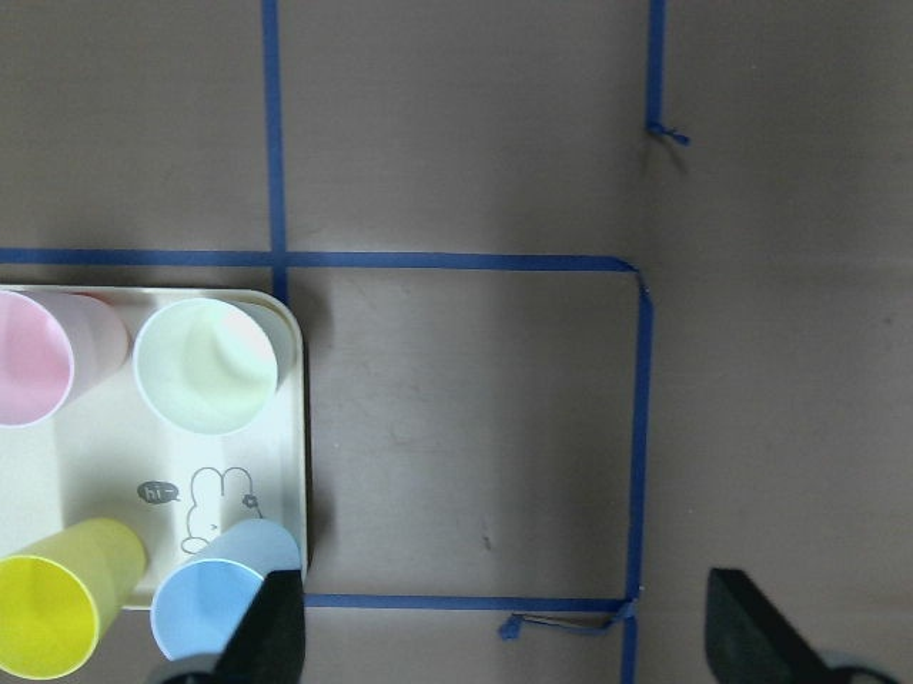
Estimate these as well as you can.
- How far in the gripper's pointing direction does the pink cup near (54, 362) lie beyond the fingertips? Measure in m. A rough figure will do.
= 0.27
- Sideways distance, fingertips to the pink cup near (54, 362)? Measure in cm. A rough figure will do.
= 28 to the left
